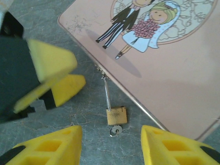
Input: How far must the arm move sideways so the gripper is aligned with the pink tin at (165, 76)?
A: right by 52 millimeters
B: left by 52 millimeters
Output: A
Input: How far must the arm move sideways so the gripper is aligned with the key at (115, 130) in millimeters?
Output: Right by 7 millimeters
Input: How far must the arm move sideways so the gripper is aligned with the small brass padlock at (116, 115) in millimeters?
Output: Right by 8 millimeters
Input: The pink tin at (165, 76): does the gripper go up or down in its camera picture to point straight at it?
A: down
B: up
Output: B
Input: Along the line the hand is pointing, how far ahead of the fingertips does the small brass padlock at (116, 115) lie?
A: 91 millimeters
B: 23 millimeters
C: 46 millimeters
Output: A
